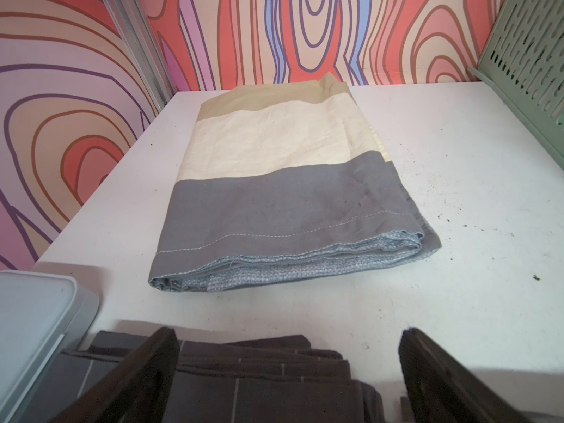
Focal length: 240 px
[INFO] range to the dark checked cloth near <241, 384>: 136 mm
[INFO] point-to-point distance the surface at <83, 42>–the surface at <431, 100>: 475 mm
[INFO] camera-nearest of the surface at <19, 65> and the surface at <431, 100>: the surface at <19, 65>
[INFO] the surface at <17, 264> camera depth: 244 mm
